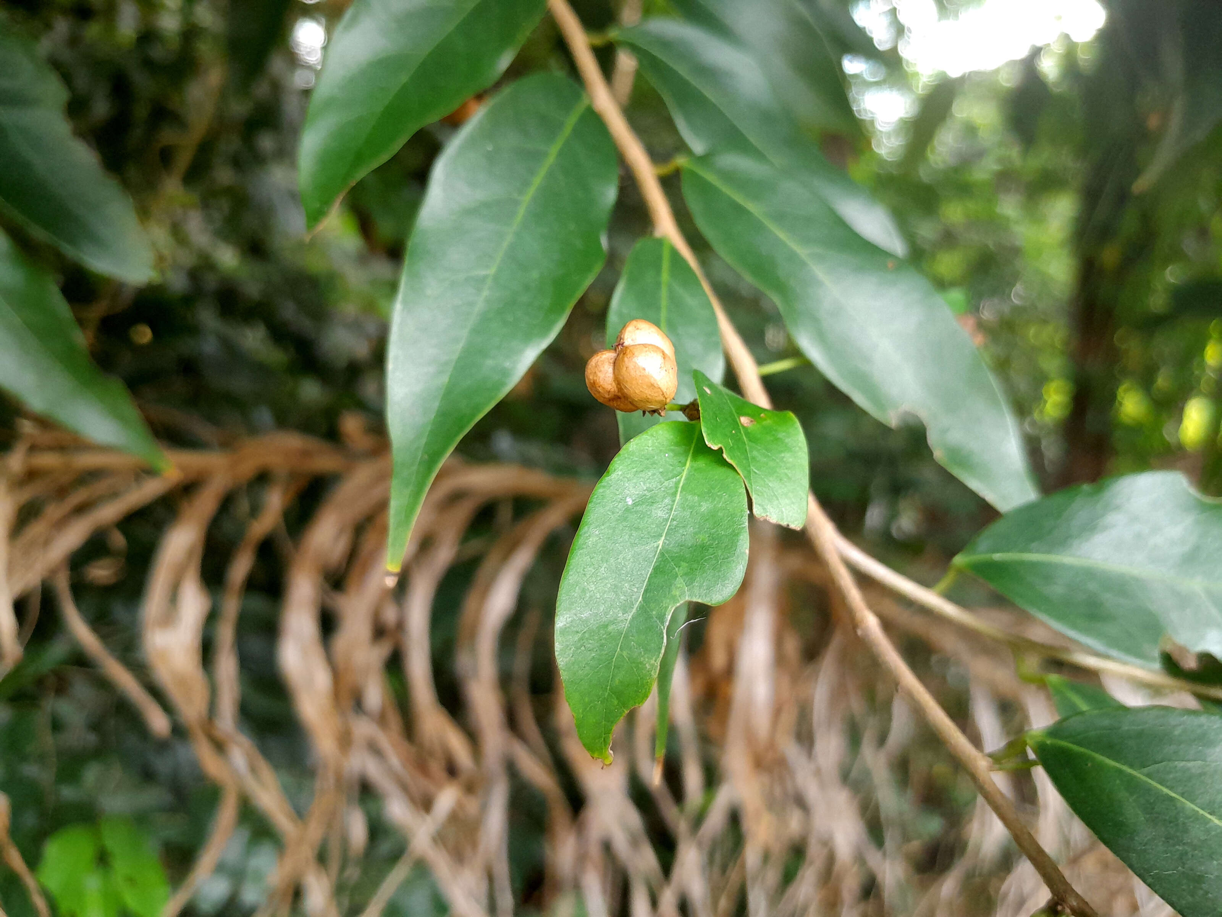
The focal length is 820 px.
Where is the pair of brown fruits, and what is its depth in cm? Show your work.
Location: (634, 370)
Edge pixels: (602, 401), (670, 339)
Span in pixels = √((670 − 602)² + (401 − 339)²) = 92 px
Actual span ≈ 1.4 cm
Depth = focal length × actual span / span in pixels = 820 × 1.4 / 92 = 12.5 cm
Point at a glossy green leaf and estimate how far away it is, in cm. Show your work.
Location: (493, 269)
Edge pixels: (390, 566), (569, 82)
Span in pixels = √((569 − 390)² + (566 − 82)²) = 516 px
Actual span ≈ 9.7 cm
Depth = focal length × actual span / span in pixels = 820 × 9.7 / 516 = 15.4 cm
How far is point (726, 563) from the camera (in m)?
0.114
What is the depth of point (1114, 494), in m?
0.164
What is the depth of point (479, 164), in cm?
16.2
